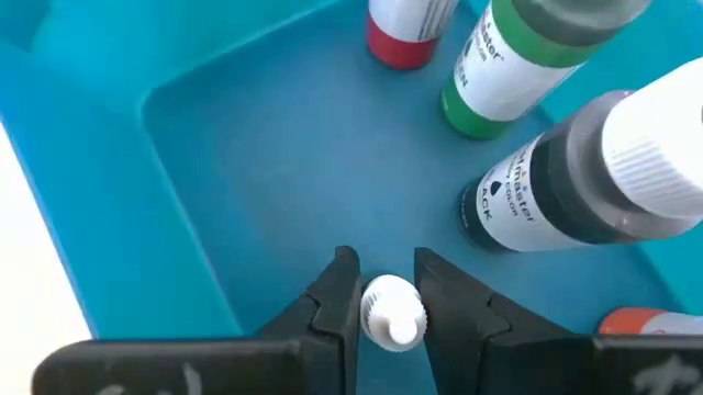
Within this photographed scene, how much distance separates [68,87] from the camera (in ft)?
0.402

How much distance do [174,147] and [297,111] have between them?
0.057 meters

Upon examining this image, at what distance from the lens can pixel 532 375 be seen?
0.153 ft

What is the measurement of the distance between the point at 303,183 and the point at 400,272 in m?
0.056

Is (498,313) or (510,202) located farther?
(510,202)

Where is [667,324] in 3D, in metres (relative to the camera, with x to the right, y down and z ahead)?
(0.103, 0.041, 0.115)

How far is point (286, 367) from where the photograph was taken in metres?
0.035

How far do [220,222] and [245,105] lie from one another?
0.177 feet

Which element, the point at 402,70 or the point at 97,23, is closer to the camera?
the point at 97,23

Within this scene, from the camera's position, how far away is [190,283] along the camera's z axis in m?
0.133

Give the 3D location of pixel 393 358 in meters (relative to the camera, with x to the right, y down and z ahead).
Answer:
(0.017, 0.064, 0.144)

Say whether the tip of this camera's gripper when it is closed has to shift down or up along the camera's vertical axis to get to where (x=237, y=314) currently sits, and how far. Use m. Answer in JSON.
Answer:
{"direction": "down", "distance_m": 0.028}

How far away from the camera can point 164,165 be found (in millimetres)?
155

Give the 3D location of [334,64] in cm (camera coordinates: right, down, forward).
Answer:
(-0.9, -6.4, 16.7)

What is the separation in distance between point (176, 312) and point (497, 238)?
111 mm

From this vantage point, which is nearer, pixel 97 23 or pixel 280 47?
pixel 97 23

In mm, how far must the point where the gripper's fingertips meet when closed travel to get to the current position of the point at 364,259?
43

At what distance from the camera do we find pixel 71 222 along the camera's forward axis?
0.091 m

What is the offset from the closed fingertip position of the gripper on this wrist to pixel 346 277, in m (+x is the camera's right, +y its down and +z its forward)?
(-0.012, 0.000, -0.026)

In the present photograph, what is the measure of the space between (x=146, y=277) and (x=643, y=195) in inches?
5.09

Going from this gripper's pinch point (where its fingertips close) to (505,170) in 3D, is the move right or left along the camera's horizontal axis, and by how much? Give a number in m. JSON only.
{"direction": "right", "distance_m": 0.037}

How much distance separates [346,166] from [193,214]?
0.227 feet

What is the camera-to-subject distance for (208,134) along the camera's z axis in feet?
0.521

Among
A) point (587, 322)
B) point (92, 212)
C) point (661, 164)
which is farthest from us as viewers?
point (587, 322)

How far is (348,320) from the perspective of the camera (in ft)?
0.216

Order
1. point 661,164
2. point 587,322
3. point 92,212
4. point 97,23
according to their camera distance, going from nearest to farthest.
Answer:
point 661,164 < point 92,212 < point 97,23 < point 587,322

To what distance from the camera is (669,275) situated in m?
0.148
